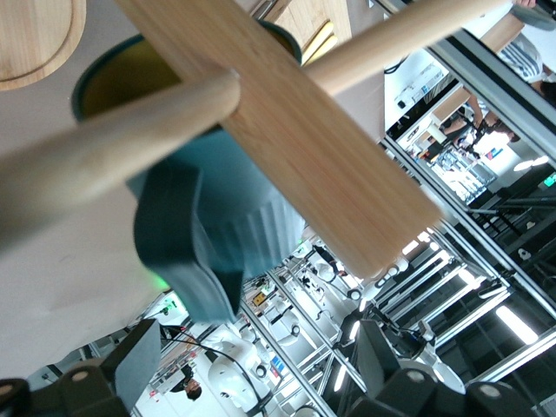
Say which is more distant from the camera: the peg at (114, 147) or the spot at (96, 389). The spot at (96, 389) is deeper.
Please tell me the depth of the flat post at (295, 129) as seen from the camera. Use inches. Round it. 3 inches.
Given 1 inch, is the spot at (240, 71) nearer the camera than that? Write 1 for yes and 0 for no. 0
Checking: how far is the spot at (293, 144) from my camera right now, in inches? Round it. It's roughly 3 inches from the lens.
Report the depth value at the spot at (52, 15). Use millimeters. 253 millimeters.
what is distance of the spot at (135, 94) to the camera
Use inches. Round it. I'd estimate 5 inches.
